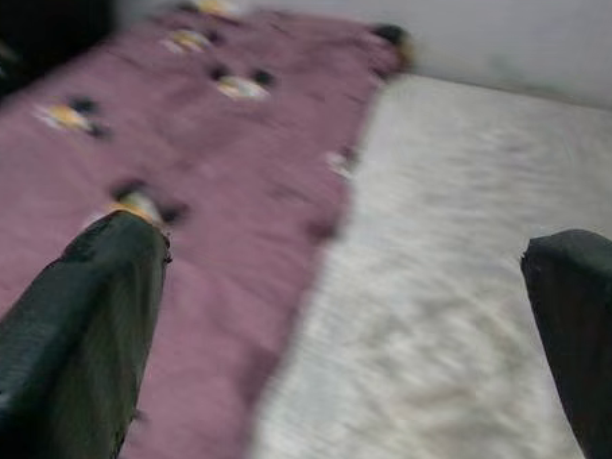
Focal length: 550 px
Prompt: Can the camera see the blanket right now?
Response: yes

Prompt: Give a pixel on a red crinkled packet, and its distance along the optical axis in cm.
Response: I can't answer that: there isn't a red crinkled packet in the photo.

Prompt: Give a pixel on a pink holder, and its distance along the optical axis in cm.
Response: I don't see a pink holder.

